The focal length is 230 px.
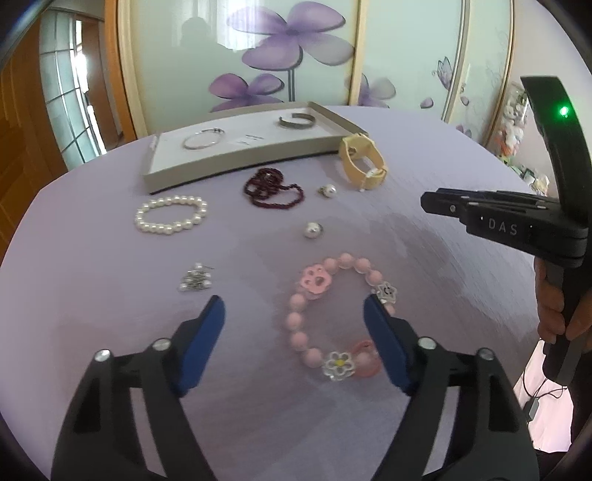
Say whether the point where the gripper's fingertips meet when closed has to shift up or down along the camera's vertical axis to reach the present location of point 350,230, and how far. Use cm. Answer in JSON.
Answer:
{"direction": "up", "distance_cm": 4.4}

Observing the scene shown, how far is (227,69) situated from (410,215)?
0.729m

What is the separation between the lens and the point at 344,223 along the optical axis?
20.0 cm

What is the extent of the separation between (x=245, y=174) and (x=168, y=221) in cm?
10.3

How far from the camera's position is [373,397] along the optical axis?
10.6 centimetres

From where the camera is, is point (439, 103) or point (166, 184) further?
point (439, 103)

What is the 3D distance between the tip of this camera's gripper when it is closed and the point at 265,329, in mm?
28

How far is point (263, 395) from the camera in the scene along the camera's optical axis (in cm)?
10.7

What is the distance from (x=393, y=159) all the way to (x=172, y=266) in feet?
1.024

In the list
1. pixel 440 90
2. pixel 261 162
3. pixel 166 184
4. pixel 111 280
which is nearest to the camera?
pixel 111 280

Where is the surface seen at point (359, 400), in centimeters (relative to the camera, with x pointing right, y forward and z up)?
(3.7, 10.5, -9.3)

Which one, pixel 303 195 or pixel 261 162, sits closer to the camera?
pixel 303 195

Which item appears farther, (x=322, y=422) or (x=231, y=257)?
(x=231, y=257)

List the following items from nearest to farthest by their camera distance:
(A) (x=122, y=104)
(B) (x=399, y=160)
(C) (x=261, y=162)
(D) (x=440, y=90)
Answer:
1. (C) (x=261, y=162)
2. (B) (x=399, y=160)
3. (A) (x=122, y=104)
4. (D) (x=440, y=90)

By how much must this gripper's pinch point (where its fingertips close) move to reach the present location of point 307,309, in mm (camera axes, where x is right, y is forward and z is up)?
(8, 13, -10)

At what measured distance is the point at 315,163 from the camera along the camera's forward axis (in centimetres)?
27.1

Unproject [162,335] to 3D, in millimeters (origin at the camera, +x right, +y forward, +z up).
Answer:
(-90, 125, -63)

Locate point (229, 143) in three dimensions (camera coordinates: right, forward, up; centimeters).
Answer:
(-9.7, 30.4, 14.4)

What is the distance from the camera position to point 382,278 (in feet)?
0.532

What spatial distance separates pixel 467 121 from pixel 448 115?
0.285m

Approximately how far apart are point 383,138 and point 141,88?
732mm

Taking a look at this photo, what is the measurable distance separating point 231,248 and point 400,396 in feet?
0.534

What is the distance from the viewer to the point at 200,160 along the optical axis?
8.73 inches

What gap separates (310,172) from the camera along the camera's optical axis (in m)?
0.255

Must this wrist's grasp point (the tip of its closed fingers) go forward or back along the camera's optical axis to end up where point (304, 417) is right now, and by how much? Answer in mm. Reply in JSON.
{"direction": "back", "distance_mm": 32}

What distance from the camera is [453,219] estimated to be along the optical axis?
0.705 feet

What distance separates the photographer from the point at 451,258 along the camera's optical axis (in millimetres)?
177
